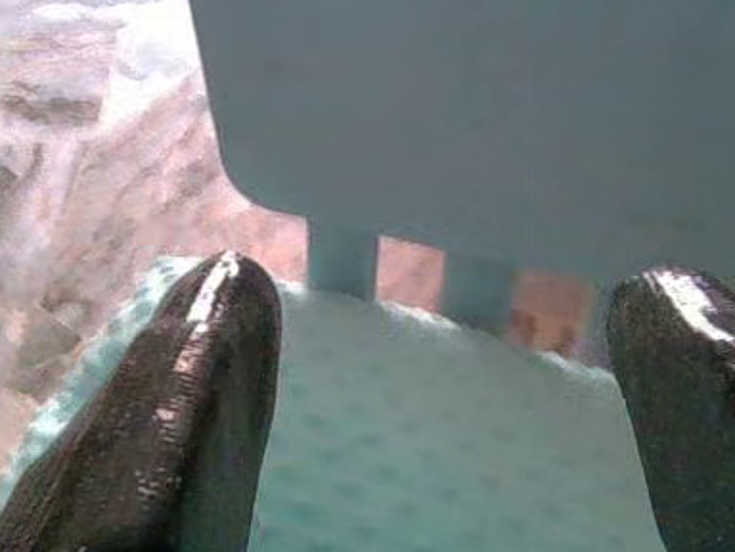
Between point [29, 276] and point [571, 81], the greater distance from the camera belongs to point [29, 276].
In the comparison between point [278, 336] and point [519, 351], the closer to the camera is point [278, 336].
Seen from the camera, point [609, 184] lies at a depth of 16.4 inches.
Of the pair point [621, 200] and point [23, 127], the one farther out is point [23, 127].
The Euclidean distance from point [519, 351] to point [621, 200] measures 4.0 inches.
